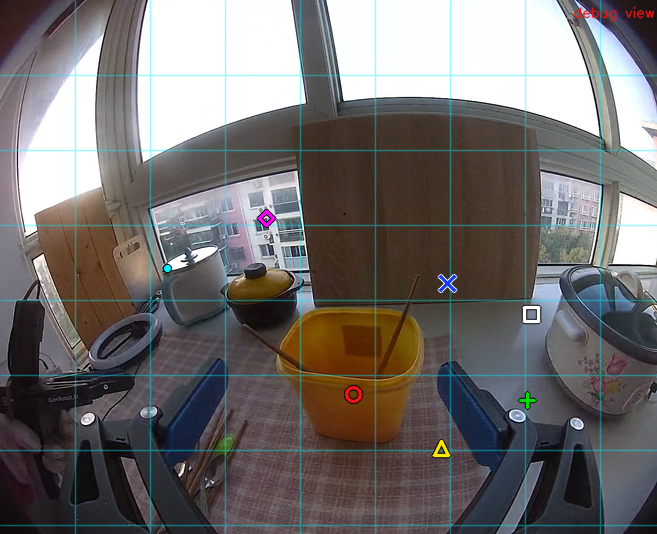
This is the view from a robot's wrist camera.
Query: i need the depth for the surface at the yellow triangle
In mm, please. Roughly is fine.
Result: 245 millimeters.
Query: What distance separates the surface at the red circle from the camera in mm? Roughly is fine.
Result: 211 millimeters.
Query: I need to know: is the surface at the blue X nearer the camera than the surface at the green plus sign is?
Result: No.
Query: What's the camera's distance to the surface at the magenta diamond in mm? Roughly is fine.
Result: 678 millimeters.
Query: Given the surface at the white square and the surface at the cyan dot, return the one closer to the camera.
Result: The surface at the white square.
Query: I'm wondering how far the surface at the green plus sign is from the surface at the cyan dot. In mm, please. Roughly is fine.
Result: 793 millimeters.
